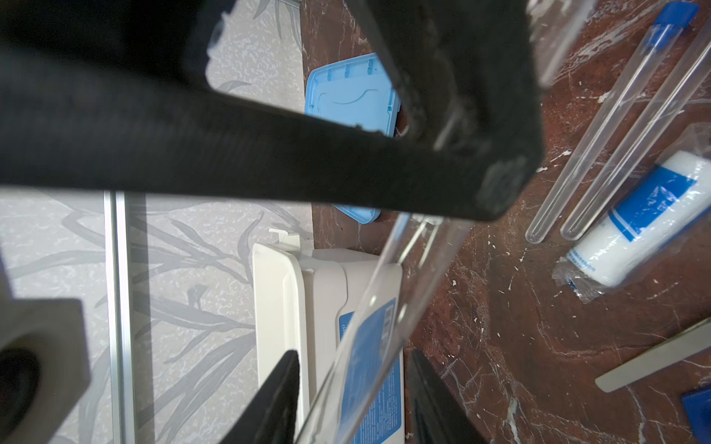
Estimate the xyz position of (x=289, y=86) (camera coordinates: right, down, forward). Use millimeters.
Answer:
(-178, -341, 676)

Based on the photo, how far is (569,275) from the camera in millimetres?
203

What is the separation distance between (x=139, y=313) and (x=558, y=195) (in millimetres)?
691

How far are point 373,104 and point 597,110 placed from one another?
0.919ft

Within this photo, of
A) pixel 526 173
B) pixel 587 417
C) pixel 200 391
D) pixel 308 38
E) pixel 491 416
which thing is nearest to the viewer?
pixel 526 173

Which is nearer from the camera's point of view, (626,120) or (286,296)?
(626,120)

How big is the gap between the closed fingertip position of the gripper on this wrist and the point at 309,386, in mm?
213

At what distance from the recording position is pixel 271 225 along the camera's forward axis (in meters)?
0.636

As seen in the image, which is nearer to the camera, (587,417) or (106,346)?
(587,417)

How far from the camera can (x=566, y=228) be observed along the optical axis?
206mm

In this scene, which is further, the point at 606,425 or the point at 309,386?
the point at 309,386

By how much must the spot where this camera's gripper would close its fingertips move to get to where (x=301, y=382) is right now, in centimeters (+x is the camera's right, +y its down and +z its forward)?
(-5.4, 10.5, 16.4)

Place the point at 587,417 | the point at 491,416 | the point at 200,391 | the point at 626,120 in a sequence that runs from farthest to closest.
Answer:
the point at 200,391 > the point at 491,416 > the point at 587,417 > the point at 626,120

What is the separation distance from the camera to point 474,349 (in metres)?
0.280

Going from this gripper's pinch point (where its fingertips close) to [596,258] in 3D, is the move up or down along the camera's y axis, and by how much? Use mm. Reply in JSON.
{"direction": "up", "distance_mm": 27}

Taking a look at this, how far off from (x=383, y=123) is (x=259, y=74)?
0.437 m

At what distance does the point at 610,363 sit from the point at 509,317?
0.236 ft

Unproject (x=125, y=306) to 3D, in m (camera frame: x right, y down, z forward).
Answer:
(-0.421, 0.148, 0.458)

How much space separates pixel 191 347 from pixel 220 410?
15.4 cm

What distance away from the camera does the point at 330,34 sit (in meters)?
0.526

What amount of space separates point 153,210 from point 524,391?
2.182ft

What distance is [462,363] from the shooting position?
29.4cm

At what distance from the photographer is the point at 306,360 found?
261 mm

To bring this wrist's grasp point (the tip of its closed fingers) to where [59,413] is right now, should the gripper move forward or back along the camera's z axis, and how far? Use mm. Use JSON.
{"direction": "back", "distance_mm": 40}

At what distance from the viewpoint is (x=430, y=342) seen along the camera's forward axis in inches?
13.11

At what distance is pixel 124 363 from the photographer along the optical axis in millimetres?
453

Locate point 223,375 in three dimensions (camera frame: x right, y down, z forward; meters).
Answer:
(-0.297, 0.329, 0.564)
